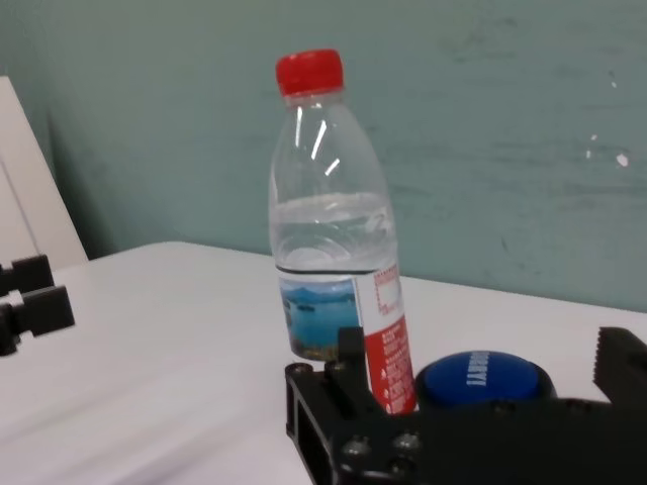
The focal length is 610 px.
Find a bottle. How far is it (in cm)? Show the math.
Position in the image: (334, 241)
Opposite edges: (271, 242), (395, 226)
Size in the image = √((395 − 271)² + (242 − 226)²) = 125 px
True size ≈ 6.1 cm
Depth = focal length × true size / size in the image = 610 × 6.1 / 125 = 29.8 cm
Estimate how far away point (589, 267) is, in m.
0.518
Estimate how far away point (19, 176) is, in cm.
104.6
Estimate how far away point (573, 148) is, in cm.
49.9
